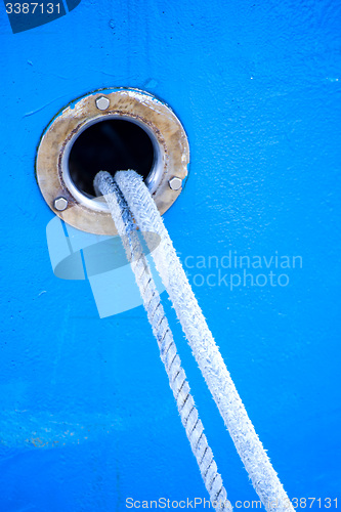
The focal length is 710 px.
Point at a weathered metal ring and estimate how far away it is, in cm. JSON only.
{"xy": [85, 119], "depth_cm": 136.3}
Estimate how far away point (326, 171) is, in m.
1.449
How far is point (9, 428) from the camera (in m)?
1.495
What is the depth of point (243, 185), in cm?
144.5
